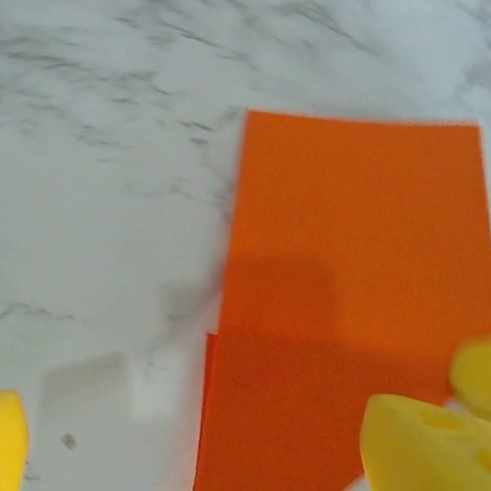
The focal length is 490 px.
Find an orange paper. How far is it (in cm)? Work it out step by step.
Position in the image: (359, 275)
Edge pixels: (218, 334), (449, 362)
Apparent size = √((449 - 218)² + (362 - 334)²) = 233 px
Physical size ≈ 8.3 cm
Distance = focal length · physical size / apparent size = 490 · 8.3 / 233 = 17.5 cm
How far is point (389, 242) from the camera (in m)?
0.193
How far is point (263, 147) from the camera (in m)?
0.215
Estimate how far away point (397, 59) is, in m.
0.267
